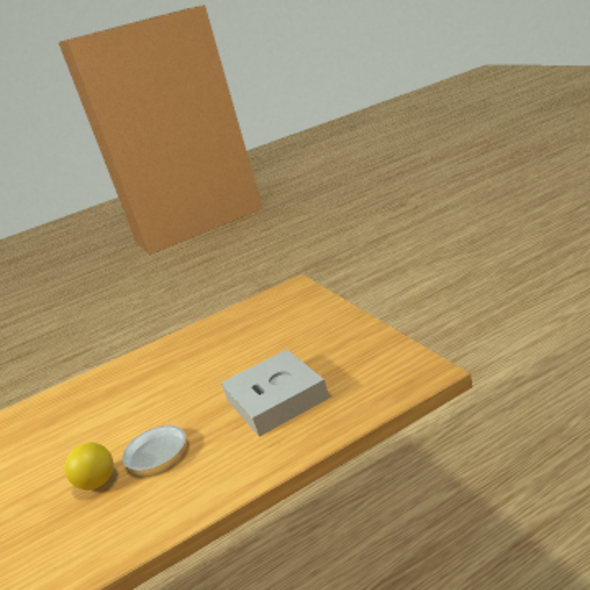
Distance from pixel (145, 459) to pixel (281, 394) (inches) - 8.9 inches
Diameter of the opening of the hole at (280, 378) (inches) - 1.4 inches
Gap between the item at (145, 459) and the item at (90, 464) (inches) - 0.5 inches
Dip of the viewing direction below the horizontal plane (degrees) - 26 deg
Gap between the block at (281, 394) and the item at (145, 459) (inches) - 3.5 inches
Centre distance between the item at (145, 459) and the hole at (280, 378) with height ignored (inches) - 8.5 inches
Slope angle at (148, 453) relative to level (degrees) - 1 deg
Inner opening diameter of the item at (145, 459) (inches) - 3.5 inches
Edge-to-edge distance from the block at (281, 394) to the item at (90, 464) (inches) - 7.7 inches
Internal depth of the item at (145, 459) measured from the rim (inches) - 0.5 inches
